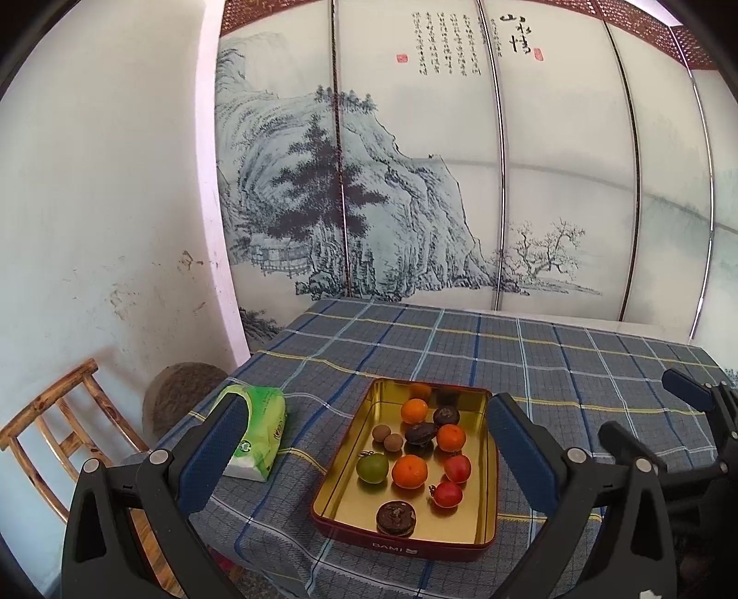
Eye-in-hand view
the spot at (149, 418) distance from lens (cm)	69
the spot at (378, 105) depth (from camera) (cm)	69
the spot at (559, 194) camera depth (cm)	66
the spot at (590, 185) or the spot at (240, 143) nearer camera	spot at (590, 185)
point-to-point distance the spot at (405, 266)–the spot at (240, 143) (cm)	74
